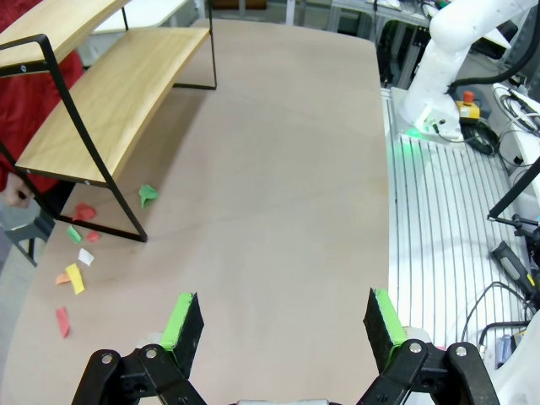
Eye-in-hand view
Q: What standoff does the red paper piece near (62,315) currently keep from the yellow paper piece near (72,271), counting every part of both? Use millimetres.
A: about 34 mm
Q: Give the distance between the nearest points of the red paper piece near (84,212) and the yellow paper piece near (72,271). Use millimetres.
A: about 89 mm
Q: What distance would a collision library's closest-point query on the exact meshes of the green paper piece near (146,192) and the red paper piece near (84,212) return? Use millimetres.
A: about 91 mm
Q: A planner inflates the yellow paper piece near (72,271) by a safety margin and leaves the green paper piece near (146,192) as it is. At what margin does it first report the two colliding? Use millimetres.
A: about 157 mm
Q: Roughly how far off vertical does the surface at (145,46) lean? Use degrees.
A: about 90°
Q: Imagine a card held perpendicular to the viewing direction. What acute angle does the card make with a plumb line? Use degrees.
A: about 57°
